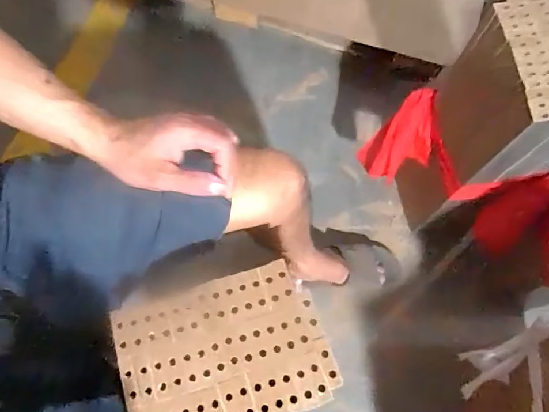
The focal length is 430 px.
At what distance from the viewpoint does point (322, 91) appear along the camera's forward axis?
111.8 centimetres

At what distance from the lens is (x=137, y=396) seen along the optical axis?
42.7 centimetres

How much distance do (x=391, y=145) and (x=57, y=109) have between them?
0.633 meters

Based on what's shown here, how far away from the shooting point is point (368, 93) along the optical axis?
119.3 cm

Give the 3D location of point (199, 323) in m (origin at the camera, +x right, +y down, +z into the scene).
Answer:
(-0.081, 0.126, 0.455)

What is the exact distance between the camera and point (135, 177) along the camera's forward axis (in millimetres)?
392

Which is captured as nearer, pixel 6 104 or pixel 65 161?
pixel 6 104

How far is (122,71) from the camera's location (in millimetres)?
1096

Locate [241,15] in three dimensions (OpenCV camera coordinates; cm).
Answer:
(-9.3, -52.1, 117.7)

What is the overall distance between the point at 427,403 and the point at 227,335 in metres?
0.621

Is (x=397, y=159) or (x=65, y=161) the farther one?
(x=397, y=159)

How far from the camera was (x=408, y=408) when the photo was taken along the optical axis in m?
0.893

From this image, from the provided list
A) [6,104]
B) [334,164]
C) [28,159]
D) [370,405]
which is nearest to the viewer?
[6,104]

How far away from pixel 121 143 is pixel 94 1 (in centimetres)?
107.2

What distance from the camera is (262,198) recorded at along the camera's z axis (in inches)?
20.20

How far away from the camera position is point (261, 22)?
1.184 meters

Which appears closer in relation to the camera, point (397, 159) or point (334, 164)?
point (397, 159)

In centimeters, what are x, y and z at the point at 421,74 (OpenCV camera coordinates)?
(36.6, -32.9, 109.6)

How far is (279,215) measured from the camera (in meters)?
0.540

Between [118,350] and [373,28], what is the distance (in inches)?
49.56

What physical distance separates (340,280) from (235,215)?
0.482 metres

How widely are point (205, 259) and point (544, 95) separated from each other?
1.641ft

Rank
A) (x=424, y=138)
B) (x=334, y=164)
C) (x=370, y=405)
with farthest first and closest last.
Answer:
(x=334, y=164) → (x=370, y=405) → (x=424, y=138)
